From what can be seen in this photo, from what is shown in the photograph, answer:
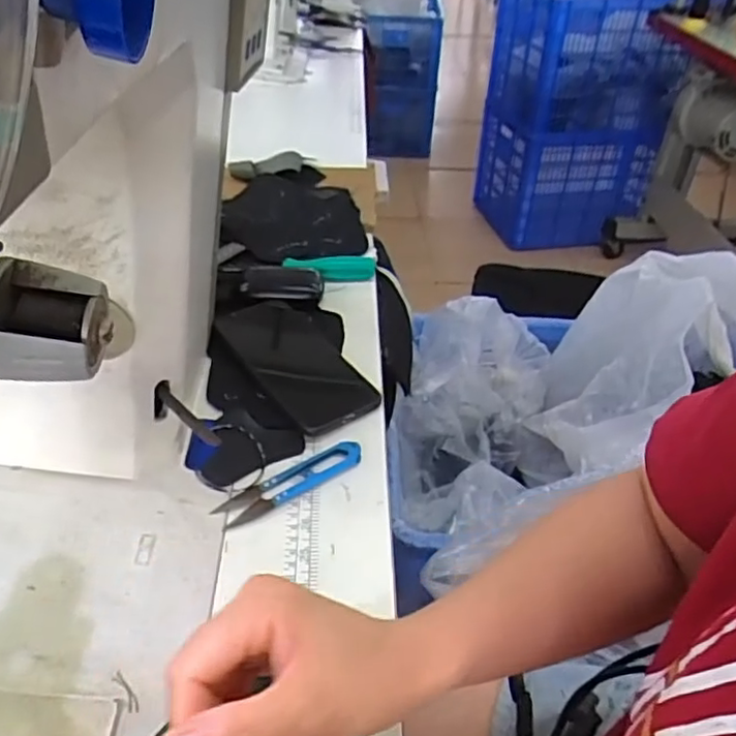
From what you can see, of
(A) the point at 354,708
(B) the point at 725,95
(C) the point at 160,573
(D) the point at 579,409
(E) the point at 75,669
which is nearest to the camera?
(A) the point at 354,708

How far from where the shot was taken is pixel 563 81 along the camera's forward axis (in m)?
2.386

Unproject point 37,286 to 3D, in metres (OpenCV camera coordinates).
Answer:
(-0.059, -0.015, 0.118)

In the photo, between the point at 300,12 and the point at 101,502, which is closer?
the point at 101,502

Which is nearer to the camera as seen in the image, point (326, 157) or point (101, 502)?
point (101, 502)

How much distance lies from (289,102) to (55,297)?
57.38 inches

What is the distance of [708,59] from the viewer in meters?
1.828

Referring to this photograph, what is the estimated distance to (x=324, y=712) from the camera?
0.249 m

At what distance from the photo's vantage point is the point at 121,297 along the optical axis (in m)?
0.369

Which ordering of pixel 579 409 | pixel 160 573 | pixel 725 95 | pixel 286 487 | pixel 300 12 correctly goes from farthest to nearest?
1. pixel 300 12
2. pixel 725 95
3. pixel 579 409
4. pixel 286 487
5. pixel 160 573

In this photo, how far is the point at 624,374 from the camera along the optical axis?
78.7 cm

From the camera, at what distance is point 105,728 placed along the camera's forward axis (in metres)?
0.340

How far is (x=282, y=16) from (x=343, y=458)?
189.0 cm

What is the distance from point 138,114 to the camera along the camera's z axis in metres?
0.312

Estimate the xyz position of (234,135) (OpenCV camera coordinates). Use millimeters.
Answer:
(-299, -518, 1461)

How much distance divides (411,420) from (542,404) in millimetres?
184

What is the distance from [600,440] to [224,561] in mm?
468

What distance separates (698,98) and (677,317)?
1.516 m

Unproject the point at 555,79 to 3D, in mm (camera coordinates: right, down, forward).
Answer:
(683, -1052, 2385)

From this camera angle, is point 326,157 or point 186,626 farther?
point 326,157

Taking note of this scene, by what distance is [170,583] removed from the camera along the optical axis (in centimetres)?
41.7

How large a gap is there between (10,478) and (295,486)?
0.647 feet

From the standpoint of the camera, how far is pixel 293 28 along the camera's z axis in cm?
209.3
